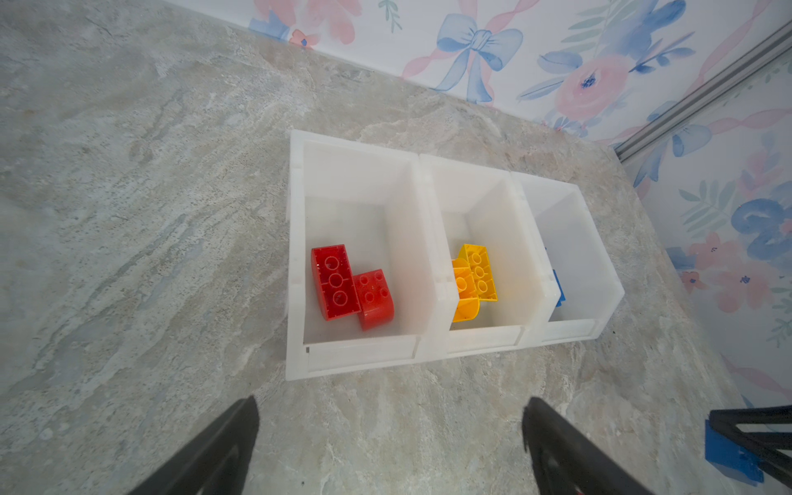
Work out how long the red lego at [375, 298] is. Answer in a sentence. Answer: I'd say 0.048 meters.
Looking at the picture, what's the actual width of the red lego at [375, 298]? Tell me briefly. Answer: Roughly 0.030 meters.
